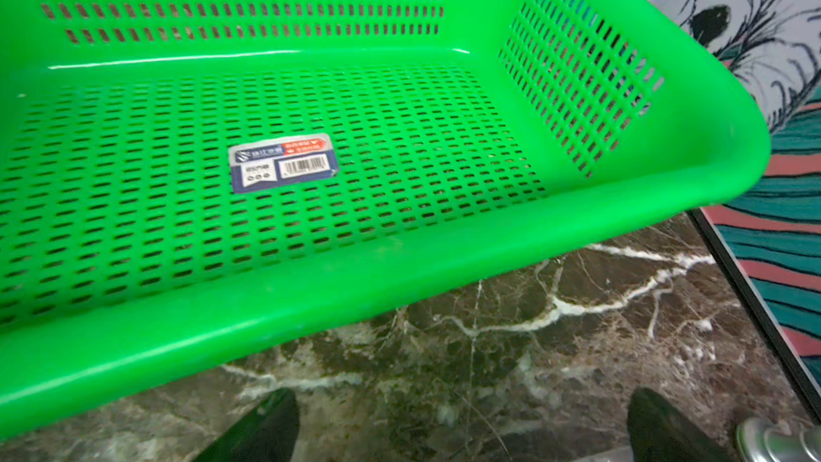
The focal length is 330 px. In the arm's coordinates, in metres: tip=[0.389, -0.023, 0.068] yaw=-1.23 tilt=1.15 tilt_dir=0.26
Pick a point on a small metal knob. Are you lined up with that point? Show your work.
Small metal knob: at (789, 448)
Going straight down, the gripper lands at: (437, 435)
Error right in the picture ≈ 0.177 m
Error up in the picture ≈ 0.001 m
Picture right, in the arm's axes = (cos(yaw), sin(yaw)) = (cos(-1.23), sin(-1.23)) = (0.334, -0.942)
Picture up, in the arm's axes = (-sin(yaw), cos(yaw)) = (0.942, 0.334)
Move = error right × picture right + error up × picture up = 0.177 × (0.334, -0.942) + 0.001 × (0.942, 0.334) = (0.060, -0.166) m
Target = tip + move = (0.389, -0.023) + (0.060, -0.166) = (0.449, -0.189) m
Distance to move = √(0.060² + (-0.166)²) = 0.177 m
Lined up (within 0.02 m)? 0.177 ≥ 0.02, so no
